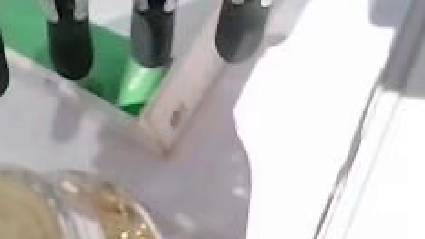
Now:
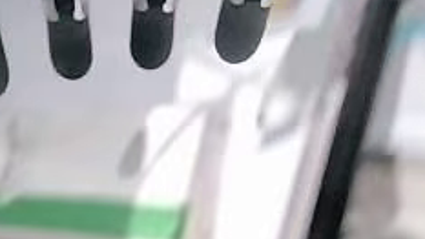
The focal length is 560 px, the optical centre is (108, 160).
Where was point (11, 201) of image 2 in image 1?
out of view
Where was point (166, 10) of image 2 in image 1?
on the gripper
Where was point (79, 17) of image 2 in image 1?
on the gripper
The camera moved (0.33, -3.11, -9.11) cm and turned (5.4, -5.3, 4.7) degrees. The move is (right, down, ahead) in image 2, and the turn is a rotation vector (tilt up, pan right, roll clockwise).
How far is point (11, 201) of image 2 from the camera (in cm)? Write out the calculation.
Match in image 1: out of view, so can't triangulate
Estimated depth ≈ 35.5 cm
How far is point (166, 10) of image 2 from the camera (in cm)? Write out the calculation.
Match in image 1: it moves with the camera, so can't triangulate
Estimated depth ≈ 14.8 cm
